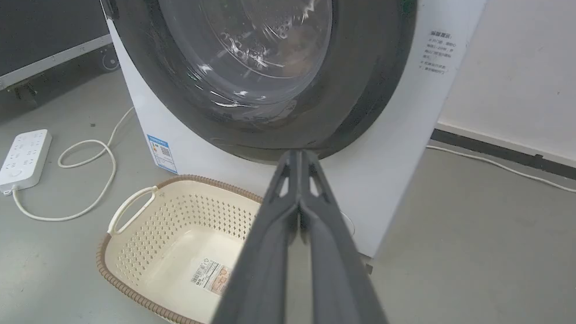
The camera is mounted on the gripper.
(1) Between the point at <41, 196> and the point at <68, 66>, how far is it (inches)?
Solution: Around 34.5 inches.
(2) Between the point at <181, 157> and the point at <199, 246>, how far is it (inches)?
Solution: Around 8.4 inches.
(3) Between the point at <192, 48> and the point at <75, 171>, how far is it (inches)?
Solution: Around 23.1 inches.
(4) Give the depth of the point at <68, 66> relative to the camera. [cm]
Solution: Around 129.5 centimeters.
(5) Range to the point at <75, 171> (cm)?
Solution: Around 80.5 centimeters.
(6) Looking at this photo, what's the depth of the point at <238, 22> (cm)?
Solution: Around 43.5 centimeters.
